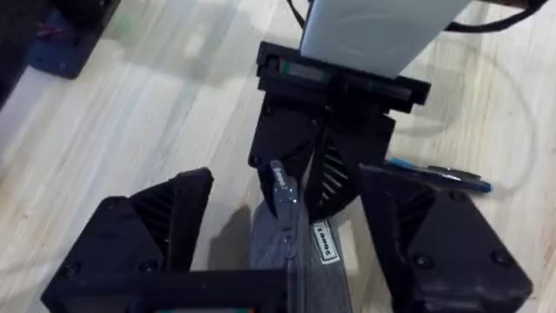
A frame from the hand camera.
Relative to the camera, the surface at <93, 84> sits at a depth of 37.2 cm.
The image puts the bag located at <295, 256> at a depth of 20.6 cm.
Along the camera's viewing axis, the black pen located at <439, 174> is 29.5 cm out.
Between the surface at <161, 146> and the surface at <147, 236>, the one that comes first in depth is the surface at <147, 236>.
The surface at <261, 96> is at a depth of 34.6 cm.
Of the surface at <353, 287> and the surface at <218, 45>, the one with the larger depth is the surface at <218, 45>.
